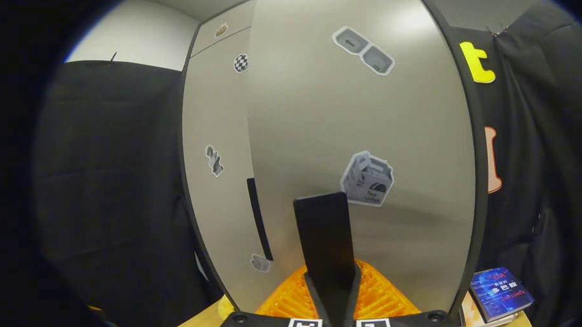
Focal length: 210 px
Input: What depth does the camera see the point at column 309, row 317 at?
A: 3.1 cm
B: 6.7 cm
C: 14.3 cm
D: 1.4 cm
Output: B
Input: Let me know the depth of the point at column 424, row 91.
A: 24.4 cm
B: 11.9 cm
C: 17.0 cm
Output: C
Input: Find the real distance, not the image one, between the point at column 309, row 317 and the point at column 424, row 91.
A: 12.4 cm
B: 23.6 cm
C: 44.9 cm
D: 85.6 cm
Output: B
Input: Given the point at column 480, row 241 and the point at column 481, row 261, return the one farther from the camera.
A: the point at column 481, row 261
B: the point at column 480, row 241
Output: A
Input: Is the separation between the point at column 468, row 150 and the camera under 7 cm?
A: No
B: Yes
Output: A
